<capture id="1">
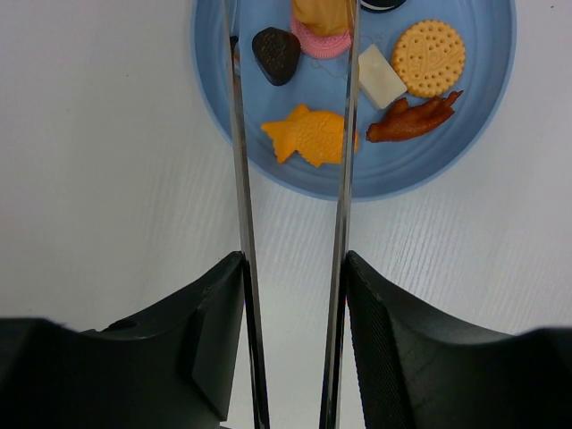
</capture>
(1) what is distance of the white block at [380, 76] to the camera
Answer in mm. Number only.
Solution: 221
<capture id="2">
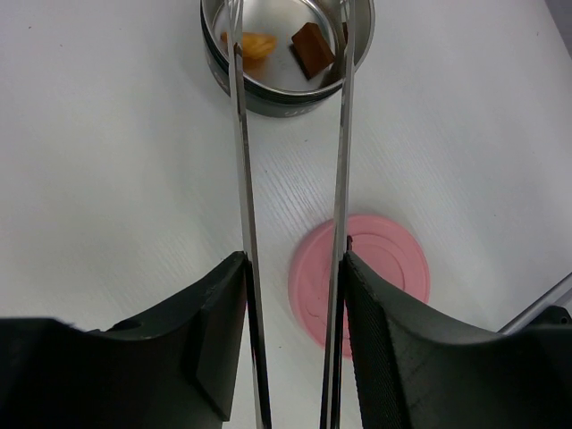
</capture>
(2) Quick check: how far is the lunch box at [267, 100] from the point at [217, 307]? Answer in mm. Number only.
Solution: 177
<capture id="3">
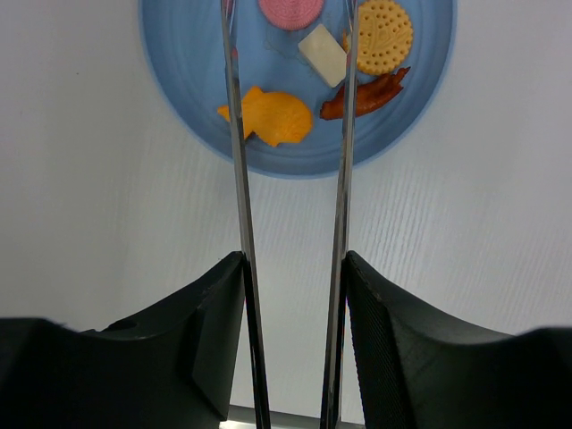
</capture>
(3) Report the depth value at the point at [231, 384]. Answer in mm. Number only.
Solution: 119
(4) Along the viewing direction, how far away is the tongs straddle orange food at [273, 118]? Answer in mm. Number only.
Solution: 232
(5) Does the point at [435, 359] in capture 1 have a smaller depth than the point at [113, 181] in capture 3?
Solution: yes
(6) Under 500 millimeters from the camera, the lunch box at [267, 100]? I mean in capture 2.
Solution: yes
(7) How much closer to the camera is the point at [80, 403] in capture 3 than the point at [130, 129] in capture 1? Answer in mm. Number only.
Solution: 198
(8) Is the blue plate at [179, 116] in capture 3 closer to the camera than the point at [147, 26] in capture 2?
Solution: yes
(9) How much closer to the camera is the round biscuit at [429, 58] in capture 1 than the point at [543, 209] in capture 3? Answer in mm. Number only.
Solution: 47
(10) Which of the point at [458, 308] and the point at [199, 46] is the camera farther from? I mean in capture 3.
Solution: point at [458, 308]
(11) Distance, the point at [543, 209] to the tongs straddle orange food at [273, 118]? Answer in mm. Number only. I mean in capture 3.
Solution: 223
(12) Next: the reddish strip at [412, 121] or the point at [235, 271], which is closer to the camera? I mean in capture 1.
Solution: point at [235, 271]
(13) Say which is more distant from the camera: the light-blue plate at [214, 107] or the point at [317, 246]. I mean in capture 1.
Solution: point at [317, 246]
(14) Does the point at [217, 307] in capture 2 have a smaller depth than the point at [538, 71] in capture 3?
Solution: yes
